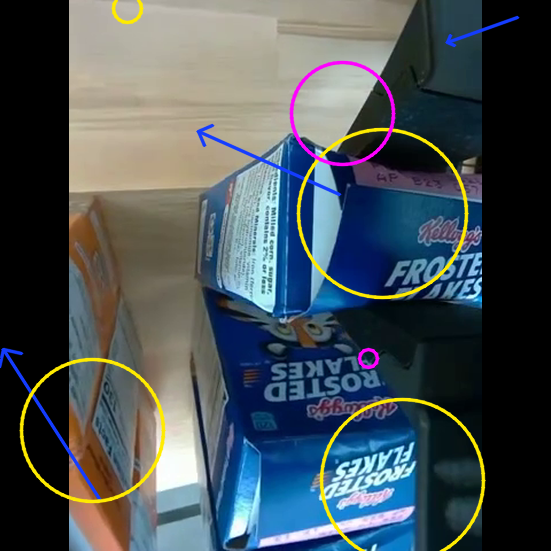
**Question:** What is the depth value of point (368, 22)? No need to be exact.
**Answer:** 32 cm.

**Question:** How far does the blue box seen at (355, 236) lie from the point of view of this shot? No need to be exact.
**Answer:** 7 cm.

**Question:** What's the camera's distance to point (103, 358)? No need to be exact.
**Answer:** 12 cm.

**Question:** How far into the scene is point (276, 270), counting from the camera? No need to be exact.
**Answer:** 7 cm.

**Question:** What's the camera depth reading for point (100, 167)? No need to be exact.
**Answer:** 30 cm.

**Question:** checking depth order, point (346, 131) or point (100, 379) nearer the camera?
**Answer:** Point (100, 379).

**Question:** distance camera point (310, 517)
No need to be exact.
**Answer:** 11 cm.

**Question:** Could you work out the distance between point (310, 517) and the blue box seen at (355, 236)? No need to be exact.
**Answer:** 8 cm.

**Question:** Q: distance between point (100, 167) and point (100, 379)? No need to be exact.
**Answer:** 24 cm.

